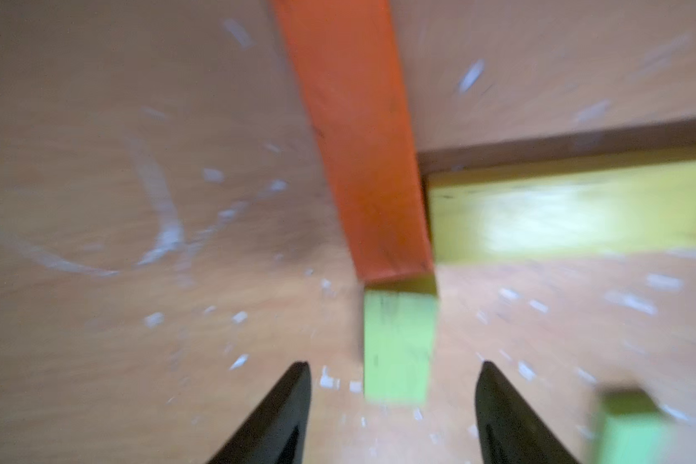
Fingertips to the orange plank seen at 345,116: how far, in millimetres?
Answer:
81 mm.
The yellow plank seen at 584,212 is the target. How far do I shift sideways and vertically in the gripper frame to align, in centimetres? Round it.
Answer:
Right by 7 cm, up by 5 cm.
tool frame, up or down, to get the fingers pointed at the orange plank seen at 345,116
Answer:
Up.
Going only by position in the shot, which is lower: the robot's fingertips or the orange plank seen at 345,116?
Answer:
The robot's fingertips.
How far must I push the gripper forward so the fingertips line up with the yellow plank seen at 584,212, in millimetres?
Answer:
24 mm.
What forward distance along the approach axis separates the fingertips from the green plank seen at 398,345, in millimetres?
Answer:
21 mm.
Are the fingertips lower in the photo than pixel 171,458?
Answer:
No.
